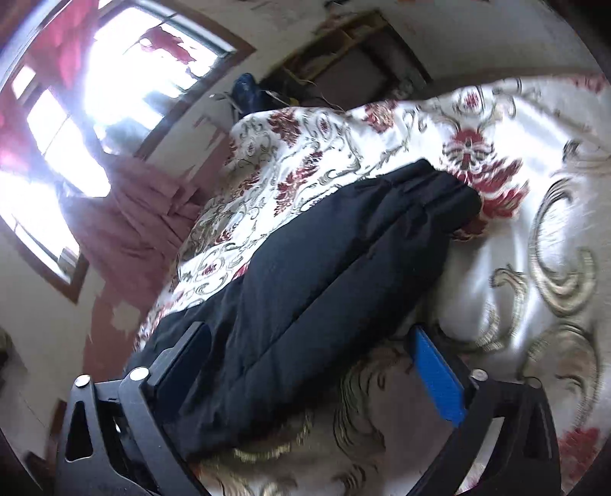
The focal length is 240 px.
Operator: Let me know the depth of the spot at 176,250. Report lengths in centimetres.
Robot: 97.1 cm
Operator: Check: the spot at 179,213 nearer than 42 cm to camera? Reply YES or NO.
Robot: NO
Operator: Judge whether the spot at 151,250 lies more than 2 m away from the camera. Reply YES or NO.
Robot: NO
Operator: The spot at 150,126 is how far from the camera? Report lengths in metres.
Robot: 0.882 m
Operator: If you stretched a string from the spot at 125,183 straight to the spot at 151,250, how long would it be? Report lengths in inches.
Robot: 14.0 in
